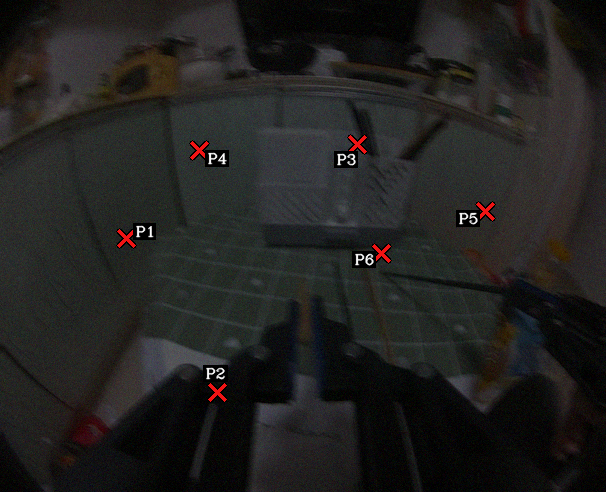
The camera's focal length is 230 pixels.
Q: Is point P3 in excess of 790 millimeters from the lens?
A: No
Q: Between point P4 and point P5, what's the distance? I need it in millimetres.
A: Roughly 1114 millimeters
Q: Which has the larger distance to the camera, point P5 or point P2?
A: Point P5
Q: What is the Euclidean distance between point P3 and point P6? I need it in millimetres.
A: Roughly 195 millimeters
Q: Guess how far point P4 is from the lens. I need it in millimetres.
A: Roughly 749 millimeters
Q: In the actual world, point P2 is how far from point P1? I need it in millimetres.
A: Roughly 796 millimeters
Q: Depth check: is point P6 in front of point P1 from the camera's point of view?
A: Yes
